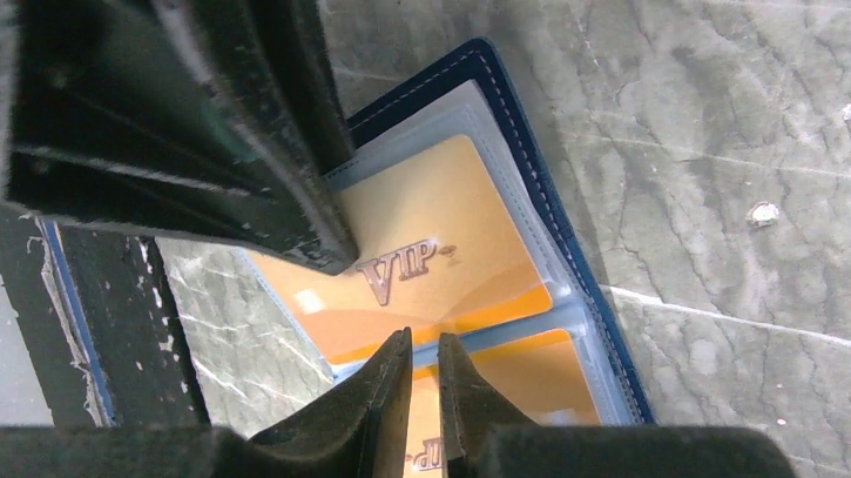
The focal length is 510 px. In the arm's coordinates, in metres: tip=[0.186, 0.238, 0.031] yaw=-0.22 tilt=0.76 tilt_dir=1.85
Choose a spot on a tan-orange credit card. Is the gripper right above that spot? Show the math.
Tan-orange credit card: pixel (441, 278)
Where the gripper would land: (452, 322)
Error right in the image ≈ 0.004 m
Error up in the image ≈ 0.019 m
Image right, in the arm's axes = (cos(yaw), sin(yaw)) = (cos(-0.22), sin(-0.22)) = (0.976, -0.218)
Image up, in the arm's axes = (-sin(yaw), cos(yaw)) = (0.218, 0.976)
Move = error right × image right + error up × image up = 0.004 × (0.976, -0.218) + 0.019 × (0.218, 0.976) = (0.008, 0.018) m
New position = tip + move = (0.186, 0.238) + (0.008, 0.018) = (0.194, 0.256) m
Distance to move = √(0.008² + 0.018²) = 0.01970 m
Lined up (within 0.02 m)? 0.01970 < 0.02, so yes
